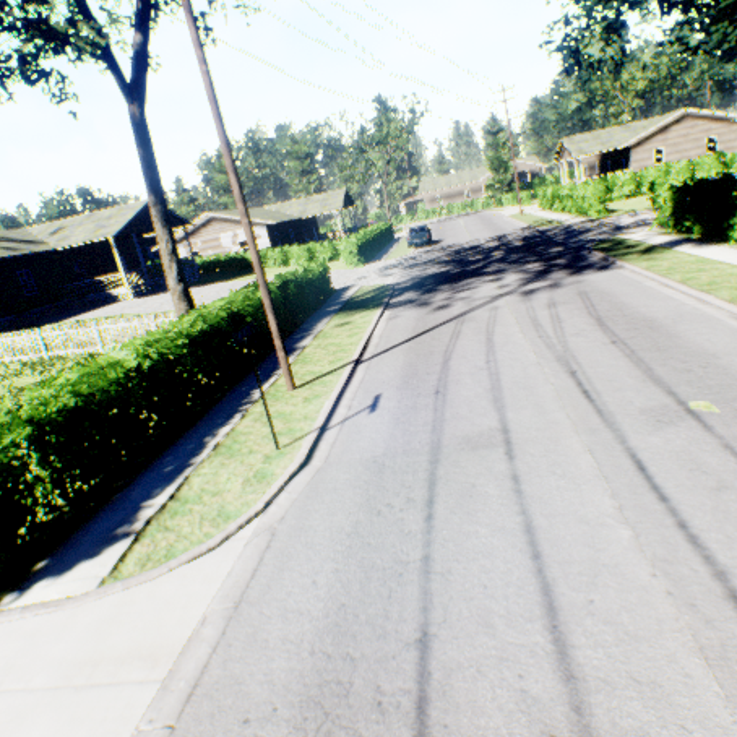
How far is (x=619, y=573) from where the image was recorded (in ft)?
16.6

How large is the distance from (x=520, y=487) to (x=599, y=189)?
110ft

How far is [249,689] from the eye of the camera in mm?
4841

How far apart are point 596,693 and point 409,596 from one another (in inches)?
75.6

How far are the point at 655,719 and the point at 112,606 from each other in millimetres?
5671

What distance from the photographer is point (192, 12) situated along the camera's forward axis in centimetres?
1016

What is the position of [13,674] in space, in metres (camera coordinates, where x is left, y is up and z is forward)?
(3.64, -3.12, 5.72)

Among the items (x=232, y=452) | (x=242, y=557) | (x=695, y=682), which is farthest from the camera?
(x=232, y=452)

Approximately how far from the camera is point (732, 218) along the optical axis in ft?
55.6

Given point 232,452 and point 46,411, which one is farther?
point 232,452

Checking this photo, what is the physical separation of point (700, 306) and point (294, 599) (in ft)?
37.7

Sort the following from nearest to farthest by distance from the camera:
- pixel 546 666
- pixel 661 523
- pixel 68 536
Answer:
1. pixel 546 666
2. pixel 661 523
3. pixel 68 536

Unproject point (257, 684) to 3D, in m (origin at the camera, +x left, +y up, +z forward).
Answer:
(0.98, -2.80, 4.87)

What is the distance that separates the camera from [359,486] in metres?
7.76

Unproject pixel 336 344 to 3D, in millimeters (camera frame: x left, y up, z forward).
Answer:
(940, 771, 15939)

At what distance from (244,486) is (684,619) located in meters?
6.11

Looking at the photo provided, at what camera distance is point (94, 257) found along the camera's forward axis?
3990cm

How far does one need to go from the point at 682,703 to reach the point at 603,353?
7765 millimetres

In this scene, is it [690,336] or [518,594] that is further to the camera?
[690,336]

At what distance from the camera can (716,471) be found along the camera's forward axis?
6125 millimetres

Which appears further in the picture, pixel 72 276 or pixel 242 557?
pixel 72 276

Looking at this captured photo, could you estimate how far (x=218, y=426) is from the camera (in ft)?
37.4

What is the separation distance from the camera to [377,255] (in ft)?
137
